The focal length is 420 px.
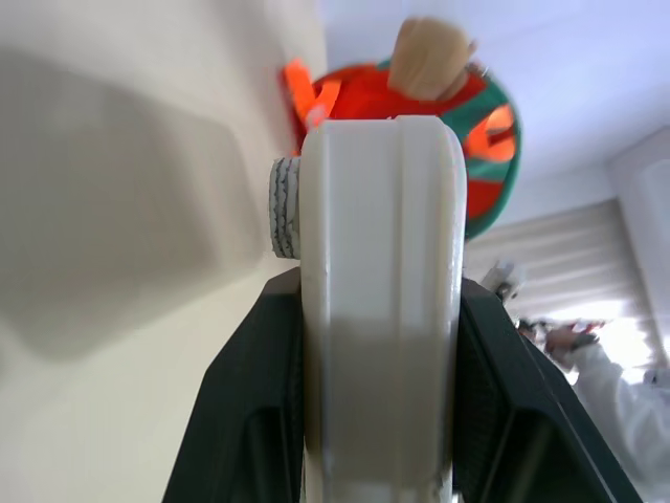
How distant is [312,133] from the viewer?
2.86 inches

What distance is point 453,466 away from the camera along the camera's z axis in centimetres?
7.1

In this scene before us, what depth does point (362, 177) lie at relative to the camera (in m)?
0.07

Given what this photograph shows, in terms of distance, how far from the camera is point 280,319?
0.07 m

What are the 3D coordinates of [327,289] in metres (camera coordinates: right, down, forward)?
(-0.001, 0.006, 0.069)

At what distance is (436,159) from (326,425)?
0.05 metres

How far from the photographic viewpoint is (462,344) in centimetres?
6.9

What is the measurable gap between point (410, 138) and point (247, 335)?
0.140 ft

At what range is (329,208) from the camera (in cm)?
7.0

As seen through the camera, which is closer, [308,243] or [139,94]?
[308,243]

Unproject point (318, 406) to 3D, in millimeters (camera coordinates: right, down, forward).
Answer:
(-3, 26, 71)

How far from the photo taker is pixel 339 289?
0.226 feet

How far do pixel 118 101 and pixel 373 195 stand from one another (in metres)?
0.12

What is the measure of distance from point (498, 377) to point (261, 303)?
40 mm

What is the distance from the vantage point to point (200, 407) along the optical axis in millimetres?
61

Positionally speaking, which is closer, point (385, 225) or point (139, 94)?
point (385, 225)

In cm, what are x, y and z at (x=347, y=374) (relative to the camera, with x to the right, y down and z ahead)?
(0.2, 2.0, 7.0)

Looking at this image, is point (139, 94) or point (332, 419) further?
point (139, 94)

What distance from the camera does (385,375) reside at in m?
0.07
